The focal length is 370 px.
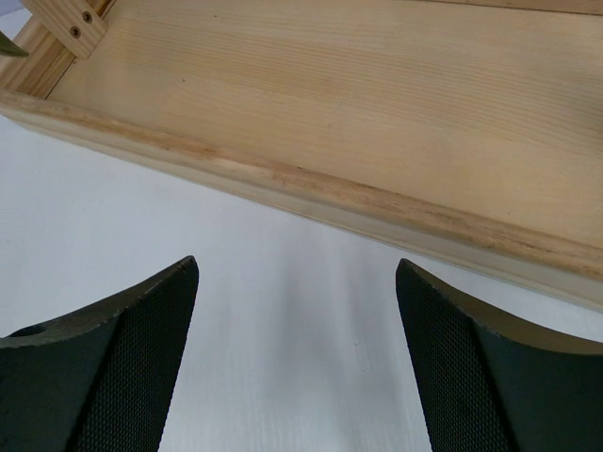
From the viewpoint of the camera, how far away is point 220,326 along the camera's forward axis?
260 mm

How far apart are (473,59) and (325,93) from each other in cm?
11.8

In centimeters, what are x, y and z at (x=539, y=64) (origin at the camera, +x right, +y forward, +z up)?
(17.5, 27.0, 11.9)

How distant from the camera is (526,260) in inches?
7.34

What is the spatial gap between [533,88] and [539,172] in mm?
69

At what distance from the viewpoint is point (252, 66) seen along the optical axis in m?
0.337

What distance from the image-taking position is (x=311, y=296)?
0.253m

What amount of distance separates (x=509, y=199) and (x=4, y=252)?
0.419 m

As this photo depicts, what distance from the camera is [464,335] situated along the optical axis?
8.9cm

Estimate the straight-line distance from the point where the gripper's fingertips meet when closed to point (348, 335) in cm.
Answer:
10.8

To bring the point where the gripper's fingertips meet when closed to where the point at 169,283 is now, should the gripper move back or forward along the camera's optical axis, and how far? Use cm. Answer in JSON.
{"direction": "back", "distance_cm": 3.0}

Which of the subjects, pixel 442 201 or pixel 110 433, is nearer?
pixel 110 433

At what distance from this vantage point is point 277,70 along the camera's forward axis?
328 mm

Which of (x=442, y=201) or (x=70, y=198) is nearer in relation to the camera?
(x=442, y=201)

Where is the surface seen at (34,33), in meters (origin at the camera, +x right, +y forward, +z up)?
(-0.266, 0.362, 0.190)

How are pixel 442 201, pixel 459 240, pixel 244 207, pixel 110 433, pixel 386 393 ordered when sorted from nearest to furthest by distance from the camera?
pixel 110 433
pixel 459 240
pixel 386 393
pixel 442 201
pixel 244 207

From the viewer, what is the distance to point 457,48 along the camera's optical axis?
0.958ft

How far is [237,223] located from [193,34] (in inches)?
8.64

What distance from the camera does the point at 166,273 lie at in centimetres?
12.6

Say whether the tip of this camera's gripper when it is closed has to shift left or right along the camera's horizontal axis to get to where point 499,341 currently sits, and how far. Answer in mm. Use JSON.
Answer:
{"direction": "right", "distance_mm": 43}

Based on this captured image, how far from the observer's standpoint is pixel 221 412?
238 millimetres

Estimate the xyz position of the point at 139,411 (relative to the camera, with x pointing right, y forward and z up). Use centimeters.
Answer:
(-4.4, 9.9, -5.0)

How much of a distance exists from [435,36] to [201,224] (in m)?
0.246

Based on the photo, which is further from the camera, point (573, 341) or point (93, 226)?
point (93, 226)

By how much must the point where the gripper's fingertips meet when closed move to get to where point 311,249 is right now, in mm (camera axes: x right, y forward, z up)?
(9, 116, 1)

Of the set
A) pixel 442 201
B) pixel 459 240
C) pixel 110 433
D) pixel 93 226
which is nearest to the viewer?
pixel 110 433

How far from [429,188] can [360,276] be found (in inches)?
3.06
